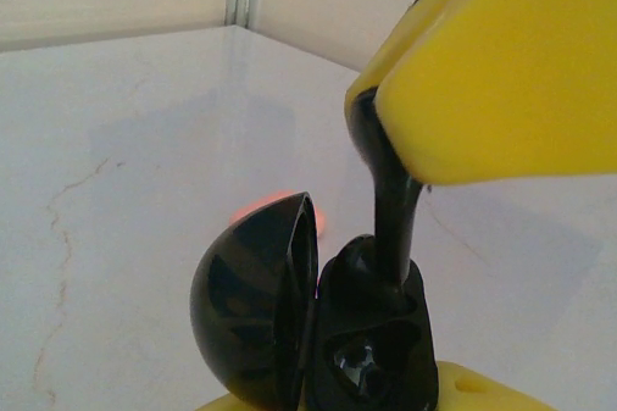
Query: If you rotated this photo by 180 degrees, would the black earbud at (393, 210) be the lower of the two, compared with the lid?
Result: yes
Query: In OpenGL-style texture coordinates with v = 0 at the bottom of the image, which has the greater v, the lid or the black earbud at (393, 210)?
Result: the black earbud
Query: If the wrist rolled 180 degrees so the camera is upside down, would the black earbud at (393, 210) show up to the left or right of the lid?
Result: left
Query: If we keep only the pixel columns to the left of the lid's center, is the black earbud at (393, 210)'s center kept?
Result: no
